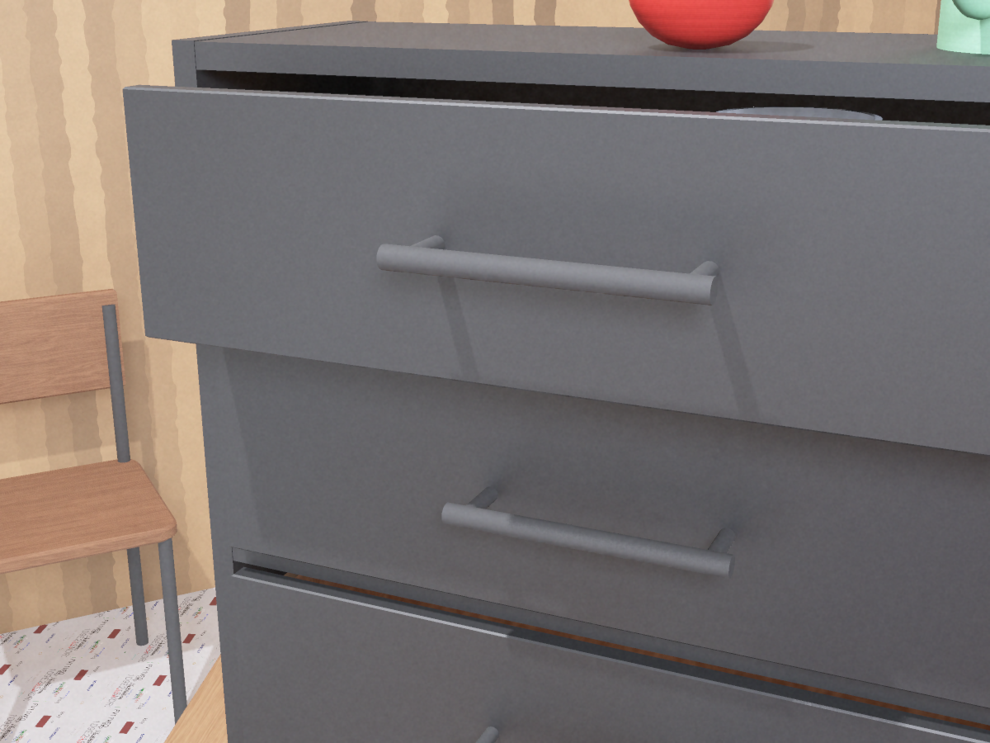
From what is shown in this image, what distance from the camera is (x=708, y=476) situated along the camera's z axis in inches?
23.79

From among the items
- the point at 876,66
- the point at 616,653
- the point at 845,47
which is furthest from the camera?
the point at 616,653

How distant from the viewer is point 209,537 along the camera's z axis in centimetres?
327.6

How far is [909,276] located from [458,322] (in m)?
0.191

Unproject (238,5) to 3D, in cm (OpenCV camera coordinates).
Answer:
(-57.7, -82.4, 294.2)

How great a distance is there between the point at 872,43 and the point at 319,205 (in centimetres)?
27.9

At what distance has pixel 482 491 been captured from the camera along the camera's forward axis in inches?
25.62

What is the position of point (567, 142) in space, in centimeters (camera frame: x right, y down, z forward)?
(2.9, -9.2, 52.7)

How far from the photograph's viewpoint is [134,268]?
3.002 metres

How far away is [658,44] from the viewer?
62.9 centimetres

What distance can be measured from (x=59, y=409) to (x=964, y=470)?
2.740m

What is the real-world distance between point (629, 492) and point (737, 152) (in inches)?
7.49

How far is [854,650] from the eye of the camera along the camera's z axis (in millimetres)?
599

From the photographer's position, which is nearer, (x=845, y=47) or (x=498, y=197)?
(x=498, y=197)

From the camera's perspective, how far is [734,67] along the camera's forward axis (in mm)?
557

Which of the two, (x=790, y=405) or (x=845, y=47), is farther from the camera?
(x=845, y=47)

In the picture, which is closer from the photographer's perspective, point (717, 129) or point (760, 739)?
point (717, 129)

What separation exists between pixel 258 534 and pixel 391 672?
106mm

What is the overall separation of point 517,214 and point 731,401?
0.117 meters

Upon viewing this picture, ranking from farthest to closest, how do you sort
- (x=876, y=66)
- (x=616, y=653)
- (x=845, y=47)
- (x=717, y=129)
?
(x=616, y=653) > (x=845, y=47) > (x=876, y=66) > (x=717, y=129)

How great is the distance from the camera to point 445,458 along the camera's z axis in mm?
662

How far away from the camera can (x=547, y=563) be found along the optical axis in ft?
2.147

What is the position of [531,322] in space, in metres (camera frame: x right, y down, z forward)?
(0.016, -0.021, 0.557)
